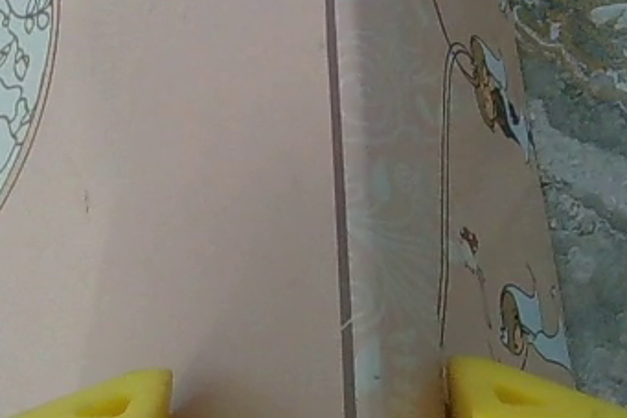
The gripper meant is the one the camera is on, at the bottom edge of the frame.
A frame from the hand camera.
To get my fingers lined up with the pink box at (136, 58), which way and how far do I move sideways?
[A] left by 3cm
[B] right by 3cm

A

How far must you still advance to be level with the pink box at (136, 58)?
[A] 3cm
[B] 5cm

B

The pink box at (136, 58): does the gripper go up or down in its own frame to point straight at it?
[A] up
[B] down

A

